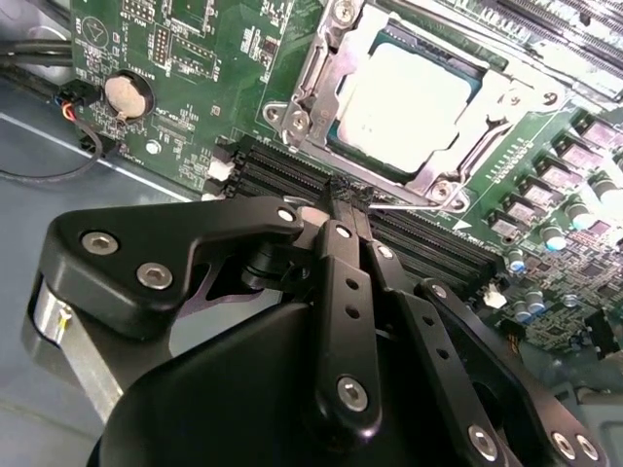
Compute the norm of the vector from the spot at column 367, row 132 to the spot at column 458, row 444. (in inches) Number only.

4.8

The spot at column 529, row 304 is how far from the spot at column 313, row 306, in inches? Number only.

6.3

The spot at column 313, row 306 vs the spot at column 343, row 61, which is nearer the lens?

spot at column 313, row 306

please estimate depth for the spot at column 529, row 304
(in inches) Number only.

7.8

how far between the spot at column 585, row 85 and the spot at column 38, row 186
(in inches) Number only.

9.1

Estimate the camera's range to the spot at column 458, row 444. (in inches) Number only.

2.4

